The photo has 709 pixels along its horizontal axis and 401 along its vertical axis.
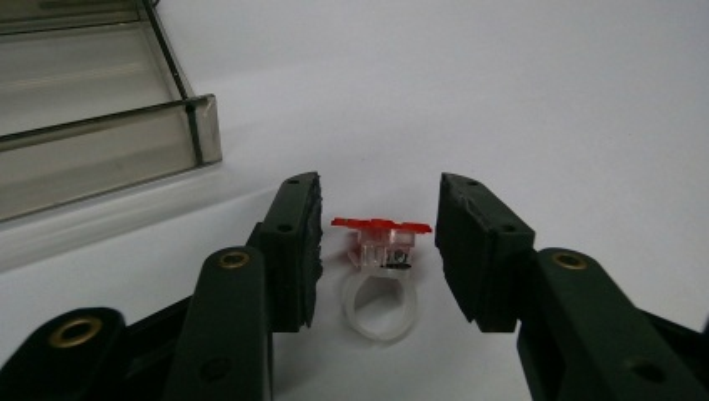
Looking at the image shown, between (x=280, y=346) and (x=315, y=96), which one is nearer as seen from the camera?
(x=280, y=346)

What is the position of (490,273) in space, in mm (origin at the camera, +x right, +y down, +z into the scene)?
(28, 15, 74)

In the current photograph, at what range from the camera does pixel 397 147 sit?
133 millimetres

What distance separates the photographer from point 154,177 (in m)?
0.105

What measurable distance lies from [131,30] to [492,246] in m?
0.141

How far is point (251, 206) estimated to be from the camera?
0.357ft

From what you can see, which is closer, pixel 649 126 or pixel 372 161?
pixel 372 161

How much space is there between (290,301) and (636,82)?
0.224 metres

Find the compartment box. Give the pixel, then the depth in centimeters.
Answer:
[92, 126], 7.7 centimeters

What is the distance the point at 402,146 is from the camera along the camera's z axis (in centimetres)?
13.4

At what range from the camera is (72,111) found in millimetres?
110

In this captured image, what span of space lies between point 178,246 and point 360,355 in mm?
57

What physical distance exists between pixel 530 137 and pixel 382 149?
0.069 meters

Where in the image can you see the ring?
(380, 276)

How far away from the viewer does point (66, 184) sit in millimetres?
91

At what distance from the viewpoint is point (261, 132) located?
0.122 meters

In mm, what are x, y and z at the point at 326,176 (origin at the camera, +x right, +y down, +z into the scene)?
(-9, -8, 120)

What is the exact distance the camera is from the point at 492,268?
7.4cm

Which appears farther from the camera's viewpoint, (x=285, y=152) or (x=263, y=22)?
(x=263, y=22)
